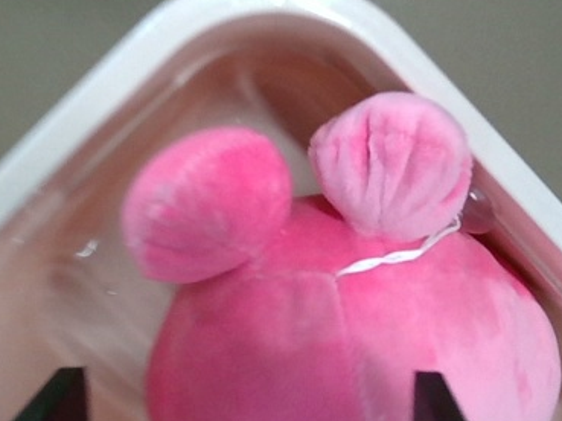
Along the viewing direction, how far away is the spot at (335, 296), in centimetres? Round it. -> Approximately 20 centimetres.
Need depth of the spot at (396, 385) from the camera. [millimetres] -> Approximately 193 millimetres.
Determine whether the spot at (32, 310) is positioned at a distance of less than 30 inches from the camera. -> Yep.
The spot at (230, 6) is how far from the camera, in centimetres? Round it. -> Approximately 18 centimetres.
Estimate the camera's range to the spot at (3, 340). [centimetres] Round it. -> Approximately 28 centimetres.
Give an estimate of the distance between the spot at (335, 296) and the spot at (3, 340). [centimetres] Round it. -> Approximately 17 centimetres.
